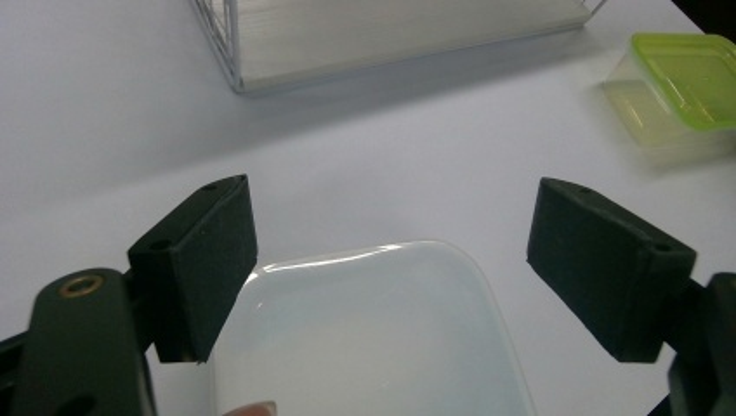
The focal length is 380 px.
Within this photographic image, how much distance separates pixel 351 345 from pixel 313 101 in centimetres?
17.6

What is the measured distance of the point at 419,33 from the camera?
1.068 feet

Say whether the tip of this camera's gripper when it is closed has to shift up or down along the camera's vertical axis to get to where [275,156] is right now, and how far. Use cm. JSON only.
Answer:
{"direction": "up", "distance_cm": 3.0}

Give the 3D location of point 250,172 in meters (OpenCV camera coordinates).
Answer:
(-0.076, -0.023, 0.244)

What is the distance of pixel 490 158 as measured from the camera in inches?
11.95

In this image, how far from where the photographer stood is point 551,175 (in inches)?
12.32

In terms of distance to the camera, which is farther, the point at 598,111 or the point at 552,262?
the point at 598,111

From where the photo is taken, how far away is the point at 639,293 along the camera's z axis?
73 mm

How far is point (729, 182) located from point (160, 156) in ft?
1.675

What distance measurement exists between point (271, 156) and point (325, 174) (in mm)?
38

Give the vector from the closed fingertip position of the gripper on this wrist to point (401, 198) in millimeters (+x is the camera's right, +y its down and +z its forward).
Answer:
(19, -2, 157)

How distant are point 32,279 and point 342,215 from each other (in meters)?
0.166

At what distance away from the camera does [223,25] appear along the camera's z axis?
26.6 centimetres

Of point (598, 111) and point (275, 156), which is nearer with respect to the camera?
point (275, 156)

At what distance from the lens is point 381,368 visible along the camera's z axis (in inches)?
8.30

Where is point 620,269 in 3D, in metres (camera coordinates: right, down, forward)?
(0.052, 0.013, 0.077)

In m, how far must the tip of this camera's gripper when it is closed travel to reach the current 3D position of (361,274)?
0.133

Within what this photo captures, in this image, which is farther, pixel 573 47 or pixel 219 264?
pixel 573 47

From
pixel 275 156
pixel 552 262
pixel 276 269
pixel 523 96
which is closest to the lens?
pixel 552 262

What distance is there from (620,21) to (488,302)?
42.4cm

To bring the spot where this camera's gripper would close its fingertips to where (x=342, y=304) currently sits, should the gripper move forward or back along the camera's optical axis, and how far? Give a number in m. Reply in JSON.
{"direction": "forward", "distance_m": 0.114}

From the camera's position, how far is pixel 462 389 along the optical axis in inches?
8.54

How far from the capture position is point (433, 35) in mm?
330

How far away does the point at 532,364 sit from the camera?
235mm

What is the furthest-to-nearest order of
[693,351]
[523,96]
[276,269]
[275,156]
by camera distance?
[523,96] > [275,156] > [276,269] > [693,351]

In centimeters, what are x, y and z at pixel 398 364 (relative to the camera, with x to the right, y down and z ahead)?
(1.7, 8.9, 21.4)

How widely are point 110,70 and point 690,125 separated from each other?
445 millimetres
